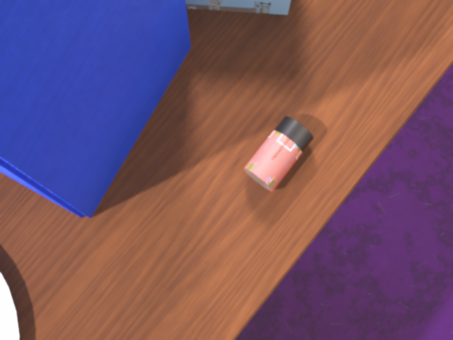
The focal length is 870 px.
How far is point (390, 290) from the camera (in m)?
1.711
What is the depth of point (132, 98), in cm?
69.3
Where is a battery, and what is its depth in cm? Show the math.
Pixel: (279, 153)
Opposite edges: (256, 181), (301, 124)
Apparent size = √((301 − 256)² + (181 − 124)²) = 73 px
Actual size ≈ 6.5 cm
Depth = focal length × actual size ÷ apparent size = 870 × 6.5 ÷ 73 = 77.5 cm
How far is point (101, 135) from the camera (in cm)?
66.0
